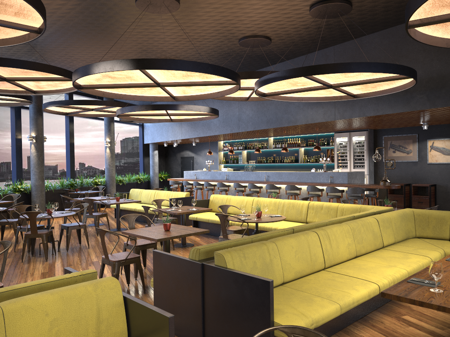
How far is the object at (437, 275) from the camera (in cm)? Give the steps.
Endpoints: (436, 261), (436, 292)
Physical size ≈ 22.7 cm
Apparent size = 292 - 261 = 31 px
Focal length ≈ 390 px
Distance = focal length · physical size / apparent size = 390 · 22.7 / 31 = 285.6 cm
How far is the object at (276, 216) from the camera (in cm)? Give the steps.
Endpoints: (268, 216), (281, 215)
Physical size ≈ 22.0 cm
Apparent size = √((281 - 268)² + (216 - 215)²) = 13 px
Distance = focal length · physical size / apparent size = 390 · 22.0 / 13 = 660.0 cm
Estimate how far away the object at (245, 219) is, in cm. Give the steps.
Endpoints: (239, 219), (251, 218)
Physical size ≈ 20.1 cm
Apparent size = √((251 - 239)² + (219 - 218)²) = 12 px
Distance = focal length · physical size / apparent size = 390 · 20.1 / 12 = 653.3 cm
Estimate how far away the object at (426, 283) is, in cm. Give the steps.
Endpoints: (407, 280), (442, 286)
Physical size ≈ 27.3 cm
Apparent size = √((442 - 407)² + (286 - 280)²) = 36 px
Distance = focal length · physical size / apparent size = 390 · 27.3 / 36 = 295.8 cm
